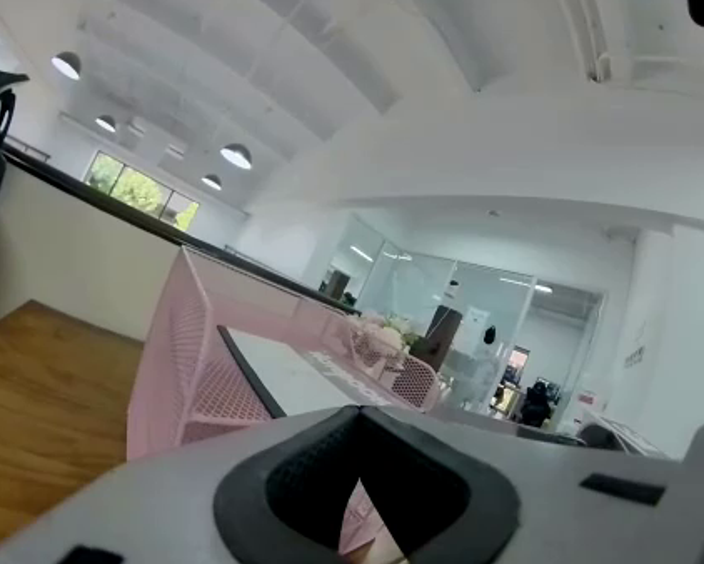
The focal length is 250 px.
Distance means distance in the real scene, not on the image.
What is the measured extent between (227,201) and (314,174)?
2748 mm

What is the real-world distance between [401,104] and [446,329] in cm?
290.3

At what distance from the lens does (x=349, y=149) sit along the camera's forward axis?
3.308 metres

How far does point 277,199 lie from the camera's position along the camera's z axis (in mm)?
4453

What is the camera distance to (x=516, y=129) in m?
1.619

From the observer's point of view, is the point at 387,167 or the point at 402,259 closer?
the point at 387,167

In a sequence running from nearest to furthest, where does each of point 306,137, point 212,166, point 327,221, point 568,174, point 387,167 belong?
point 568,174 → point 387,167 → point 327,221 → point 306,137 → point 212,166

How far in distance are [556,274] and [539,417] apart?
265.4cm

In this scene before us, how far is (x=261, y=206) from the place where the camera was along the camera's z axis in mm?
4953

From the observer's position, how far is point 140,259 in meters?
0.503

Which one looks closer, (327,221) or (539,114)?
(539,114)

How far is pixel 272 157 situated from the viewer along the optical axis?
15.927 feet

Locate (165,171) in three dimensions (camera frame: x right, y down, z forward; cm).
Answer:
(-390.6, -232.5, 436.2)

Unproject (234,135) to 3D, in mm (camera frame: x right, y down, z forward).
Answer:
(-2322, -2873, 4313)

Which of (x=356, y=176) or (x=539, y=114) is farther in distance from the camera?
(x=356, y=176)

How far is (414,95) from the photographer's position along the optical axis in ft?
8.856

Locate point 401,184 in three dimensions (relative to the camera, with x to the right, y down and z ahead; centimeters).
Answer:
(47.7, -95.4, 233.5)

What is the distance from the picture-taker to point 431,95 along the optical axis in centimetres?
250.7

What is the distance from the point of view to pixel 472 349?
10.372 feet

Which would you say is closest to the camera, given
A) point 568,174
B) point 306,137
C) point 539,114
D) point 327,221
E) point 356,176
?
point 568,174

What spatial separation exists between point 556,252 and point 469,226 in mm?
1325

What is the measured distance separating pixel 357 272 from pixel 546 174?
311.6cm

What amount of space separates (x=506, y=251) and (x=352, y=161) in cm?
242.6
